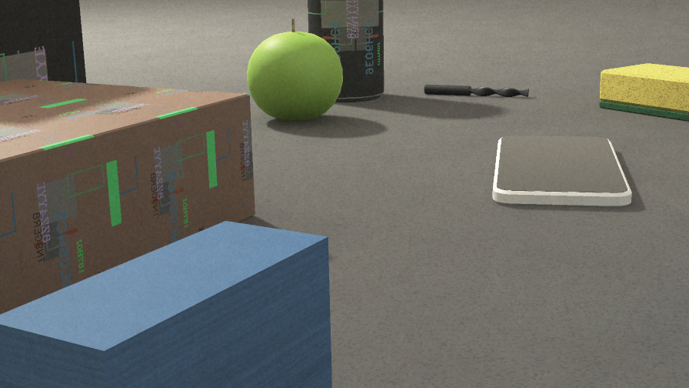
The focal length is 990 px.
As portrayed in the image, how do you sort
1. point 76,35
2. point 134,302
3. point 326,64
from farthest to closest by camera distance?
point 326,64 → point 76,35 → point 134,302

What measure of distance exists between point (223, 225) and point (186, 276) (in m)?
0.046

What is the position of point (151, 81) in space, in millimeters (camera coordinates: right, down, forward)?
(-197, -114, 1007)

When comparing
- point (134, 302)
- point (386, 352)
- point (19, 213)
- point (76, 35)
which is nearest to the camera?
point (134, 302)

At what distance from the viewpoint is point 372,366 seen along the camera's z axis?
334mm

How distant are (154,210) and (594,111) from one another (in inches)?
18.01

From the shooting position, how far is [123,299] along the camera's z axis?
0.778ft

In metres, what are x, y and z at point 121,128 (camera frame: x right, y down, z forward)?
(-0.094, -0.028, 0.418)

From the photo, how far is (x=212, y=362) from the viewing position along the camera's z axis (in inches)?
9.51

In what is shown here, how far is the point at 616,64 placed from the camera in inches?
41.81

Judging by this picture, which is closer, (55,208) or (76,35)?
(55,208)

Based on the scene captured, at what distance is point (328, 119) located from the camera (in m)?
0.780

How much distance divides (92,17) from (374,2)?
3.776ft

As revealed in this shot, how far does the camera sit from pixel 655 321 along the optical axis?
0.366m

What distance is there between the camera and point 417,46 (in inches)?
49.92

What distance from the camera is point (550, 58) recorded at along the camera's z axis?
44.28 inches

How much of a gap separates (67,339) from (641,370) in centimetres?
19.5

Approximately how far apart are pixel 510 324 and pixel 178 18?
1528 mm

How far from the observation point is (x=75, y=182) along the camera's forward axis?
15.58 inches

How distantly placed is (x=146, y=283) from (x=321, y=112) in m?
0.524

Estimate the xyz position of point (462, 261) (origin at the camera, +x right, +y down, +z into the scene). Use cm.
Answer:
(5.2, 3.0, 43.8)

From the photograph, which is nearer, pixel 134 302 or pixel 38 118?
pixel 134 302

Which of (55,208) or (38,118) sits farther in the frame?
(38,118)
